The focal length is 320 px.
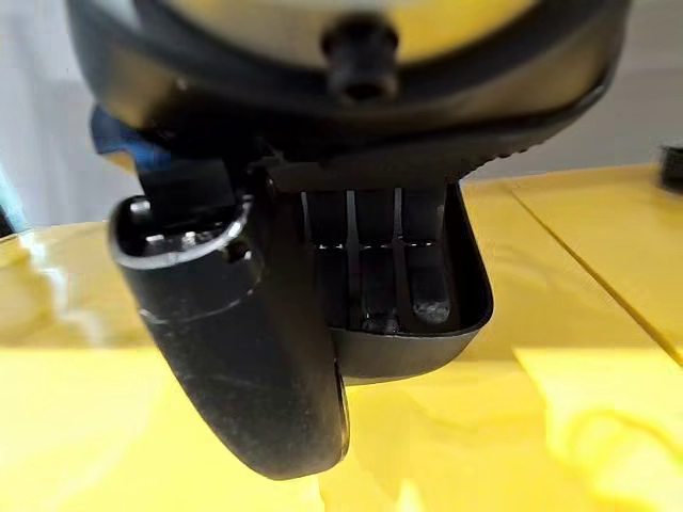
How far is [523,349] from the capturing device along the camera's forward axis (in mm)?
163

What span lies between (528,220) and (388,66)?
31.9cm

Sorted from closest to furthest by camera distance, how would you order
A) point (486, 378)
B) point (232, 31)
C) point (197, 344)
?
point (232, 31) → point (197, 344) → point (486, 378)

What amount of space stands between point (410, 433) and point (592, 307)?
13.8 cm

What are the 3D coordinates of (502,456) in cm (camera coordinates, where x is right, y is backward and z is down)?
(5.9, -12.0, 7.0)

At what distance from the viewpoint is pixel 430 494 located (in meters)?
0.111

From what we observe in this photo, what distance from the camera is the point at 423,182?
7.2 cm

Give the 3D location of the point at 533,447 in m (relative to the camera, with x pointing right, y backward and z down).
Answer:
(0.072, -0.121, 0.068)

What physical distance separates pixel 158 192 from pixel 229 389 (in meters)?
0.043

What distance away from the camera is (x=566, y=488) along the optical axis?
0.108 m

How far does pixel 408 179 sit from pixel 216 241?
0.138ft

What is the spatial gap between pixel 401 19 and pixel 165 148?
4.3cm

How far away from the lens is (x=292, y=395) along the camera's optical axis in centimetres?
7.6

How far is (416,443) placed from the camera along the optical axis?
0.126 m

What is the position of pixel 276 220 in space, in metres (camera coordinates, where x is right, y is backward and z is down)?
(-0.013, -0.065, -0.010)

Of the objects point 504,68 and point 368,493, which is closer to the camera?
point 504,68

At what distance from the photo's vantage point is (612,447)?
0.117 meters

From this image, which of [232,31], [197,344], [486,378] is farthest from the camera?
[486,378]

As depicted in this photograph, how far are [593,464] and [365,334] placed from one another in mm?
99

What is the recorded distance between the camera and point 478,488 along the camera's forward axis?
0.366 feet

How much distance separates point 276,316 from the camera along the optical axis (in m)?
0.066

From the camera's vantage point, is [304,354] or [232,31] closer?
[232,31]

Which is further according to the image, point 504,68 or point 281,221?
point 281,221
